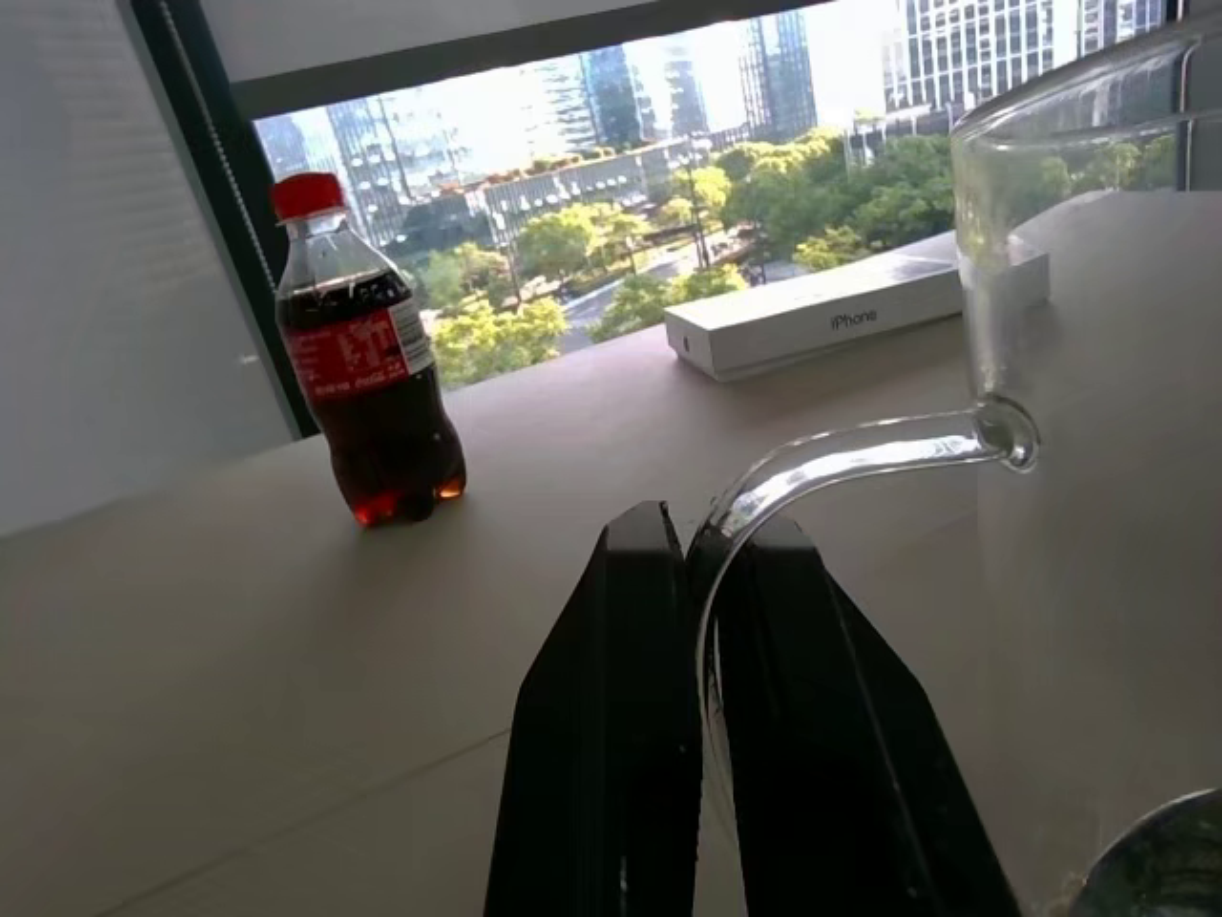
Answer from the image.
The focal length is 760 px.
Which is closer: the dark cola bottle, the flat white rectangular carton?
The dark cola bottle.

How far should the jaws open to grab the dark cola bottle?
5.7 cm.

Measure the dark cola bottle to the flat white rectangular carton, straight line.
26.0 cm.

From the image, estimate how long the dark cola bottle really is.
15.6 cm.

